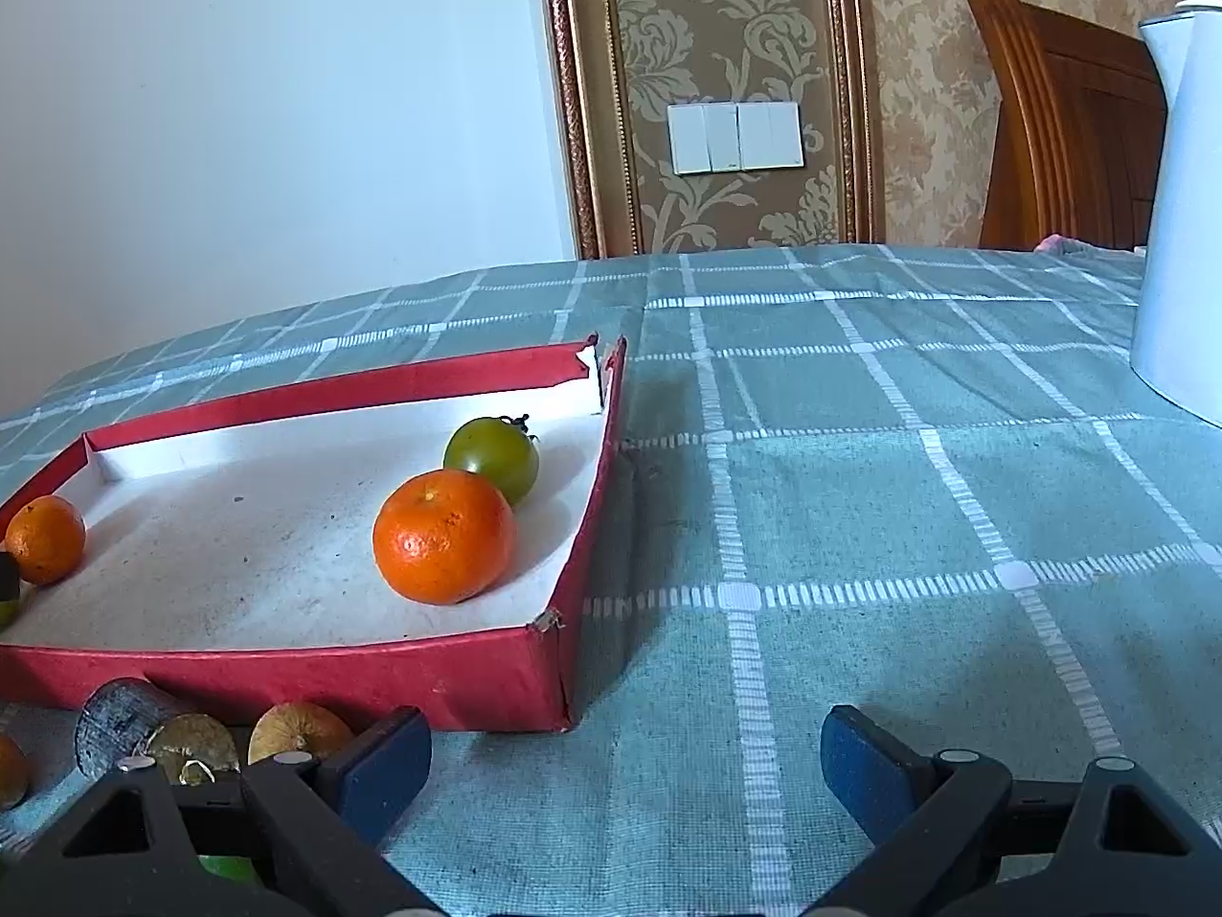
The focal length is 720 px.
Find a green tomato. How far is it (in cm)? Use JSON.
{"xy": [498, 449], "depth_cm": 24.5}
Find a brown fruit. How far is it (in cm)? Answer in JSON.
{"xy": [296, 726], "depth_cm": 15.2}
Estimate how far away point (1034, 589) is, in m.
0.197
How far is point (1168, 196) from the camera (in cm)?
26.7
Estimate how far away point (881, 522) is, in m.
0.237
